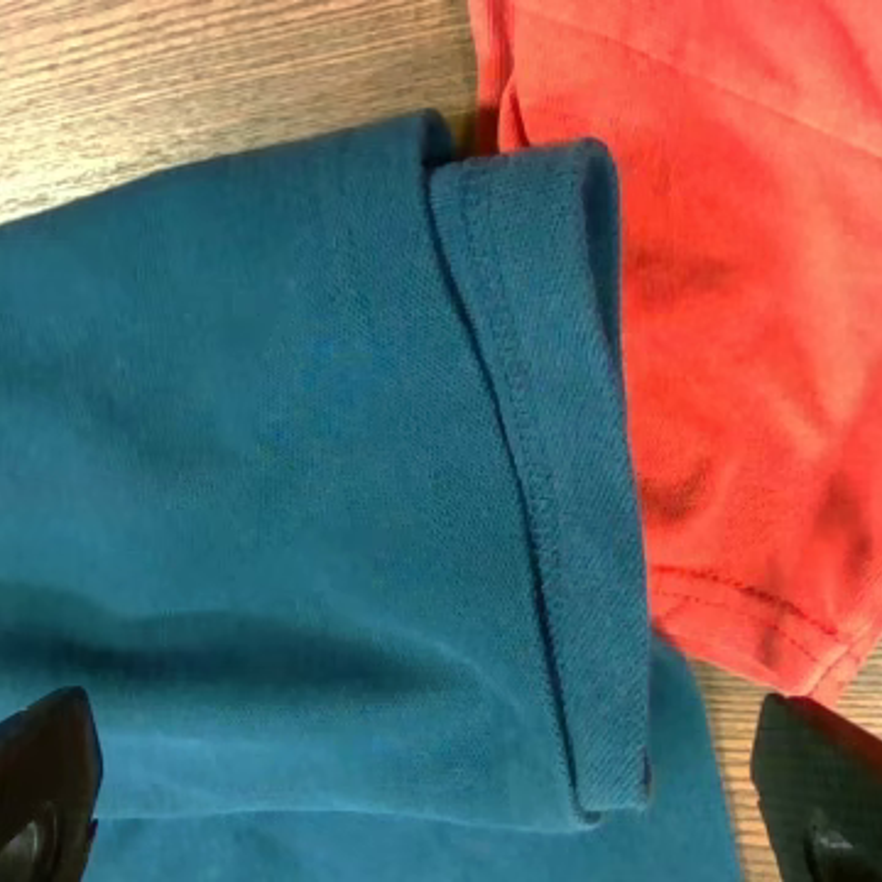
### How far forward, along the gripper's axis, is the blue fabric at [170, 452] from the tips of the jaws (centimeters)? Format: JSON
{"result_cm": 9.8}

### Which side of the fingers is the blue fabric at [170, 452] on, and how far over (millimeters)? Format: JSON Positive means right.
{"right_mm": -65}

